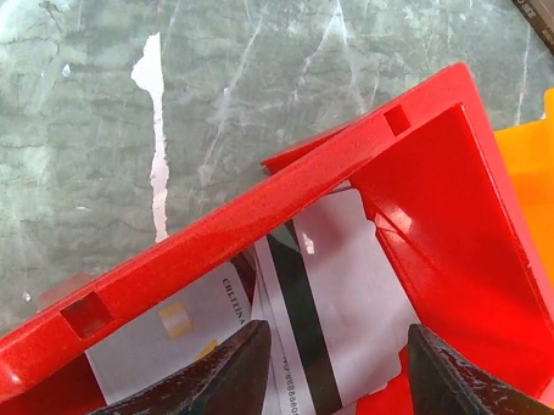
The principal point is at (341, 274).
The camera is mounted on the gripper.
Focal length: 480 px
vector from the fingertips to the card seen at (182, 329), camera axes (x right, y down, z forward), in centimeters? [-5.7, 0.0, 1.5]
